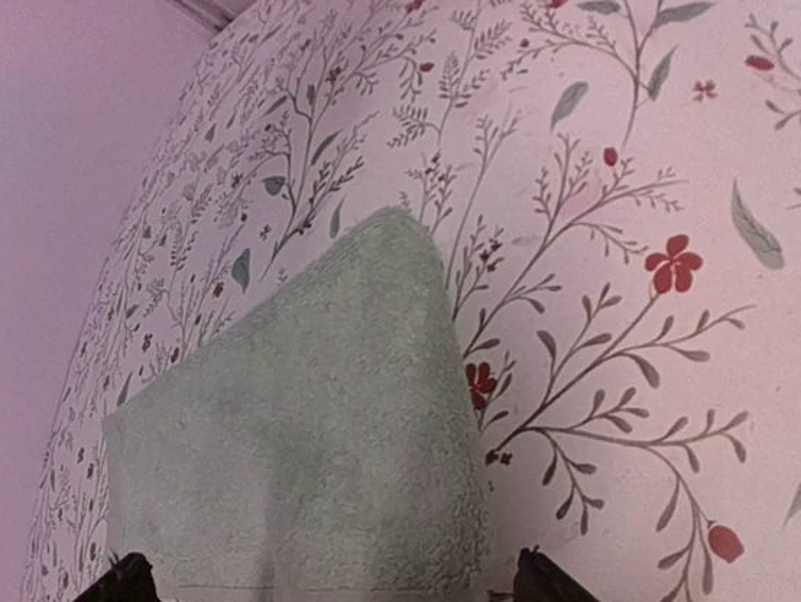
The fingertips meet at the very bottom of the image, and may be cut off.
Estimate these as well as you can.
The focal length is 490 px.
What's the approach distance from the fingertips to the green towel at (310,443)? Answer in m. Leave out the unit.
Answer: 0.080
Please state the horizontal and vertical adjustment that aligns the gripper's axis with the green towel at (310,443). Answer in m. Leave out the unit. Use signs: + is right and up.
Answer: -0.009, -0.025
